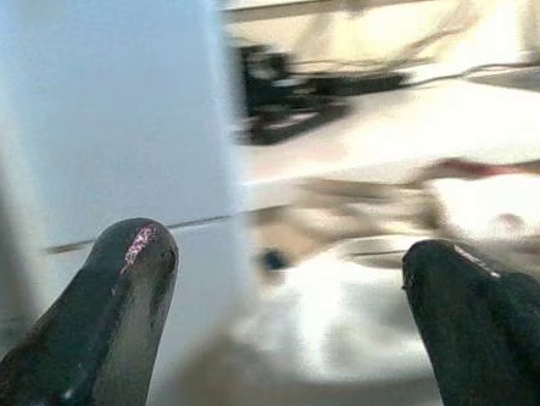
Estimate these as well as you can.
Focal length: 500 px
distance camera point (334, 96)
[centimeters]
Around 91 centimeters.
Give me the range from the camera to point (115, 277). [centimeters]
Estimated at 7 centimeters.
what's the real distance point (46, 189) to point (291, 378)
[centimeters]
It's about 17 centimeters.
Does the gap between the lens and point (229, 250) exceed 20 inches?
no
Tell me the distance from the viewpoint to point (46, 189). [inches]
I'd estimate 11 inches.
